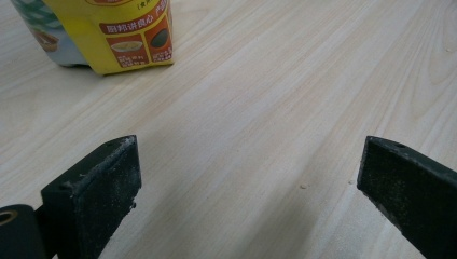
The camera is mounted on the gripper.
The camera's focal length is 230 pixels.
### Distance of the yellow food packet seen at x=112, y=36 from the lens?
11.1 cm.

